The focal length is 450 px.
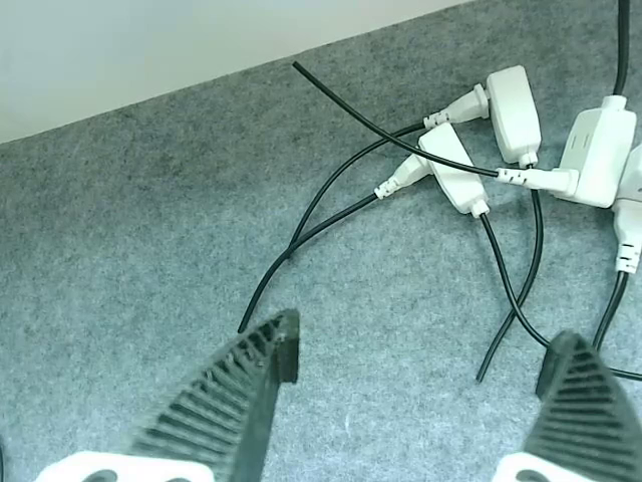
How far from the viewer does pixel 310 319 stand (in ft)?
0.953

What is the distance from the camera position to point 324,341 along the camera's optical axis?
28.5 cm

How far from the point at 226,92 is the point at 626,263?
296 millimetres

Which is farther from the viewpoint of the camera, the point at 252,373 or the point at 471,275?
the point at 471,275

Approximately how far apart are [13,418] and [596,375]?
1.294 feet

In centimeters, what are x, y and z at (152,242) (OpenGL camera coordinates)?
(-13.4, -0.1, -34.2)

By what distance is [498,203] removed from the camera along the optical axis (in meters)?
0.276

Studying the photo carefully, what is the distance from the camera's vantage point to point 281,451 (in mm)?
274

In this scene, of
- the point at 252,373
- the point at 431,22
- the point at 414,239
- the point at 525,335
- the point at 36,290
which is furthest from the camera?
the point at 36,290

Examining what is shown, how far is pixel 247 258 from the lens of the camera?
0.316 metres

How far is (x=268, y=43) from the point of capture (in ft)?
1.083

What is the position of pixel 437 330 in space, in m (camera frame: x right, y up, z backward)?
(0.063, -0.052, -0.267)

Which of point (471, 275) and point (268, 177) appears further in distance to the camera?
point (268, 177)

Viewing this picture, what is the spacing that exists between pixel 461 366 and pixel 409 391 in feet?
0.109

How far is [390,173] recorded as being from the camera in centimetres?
30.1

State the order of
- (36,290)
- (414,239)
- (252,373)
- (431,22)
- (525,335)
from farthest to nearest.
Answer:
(36,290), (431,22), (414,239), (525,335), (252,373)

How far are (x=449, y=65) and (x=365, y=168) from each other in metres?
0.090

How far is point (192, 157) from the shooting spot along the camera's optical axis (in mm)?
352

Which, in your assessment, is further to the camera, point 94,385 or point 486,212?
point 94,385

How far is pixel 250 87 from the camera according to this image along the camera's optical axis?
0.353 metres

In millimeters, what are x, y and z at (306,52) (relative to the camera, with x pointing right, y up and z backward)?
(-18, 143, -344)

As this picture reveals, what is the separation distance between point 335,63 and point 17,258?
30.5 centimetres

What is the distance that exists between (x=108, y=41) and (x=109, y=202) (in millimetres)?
121
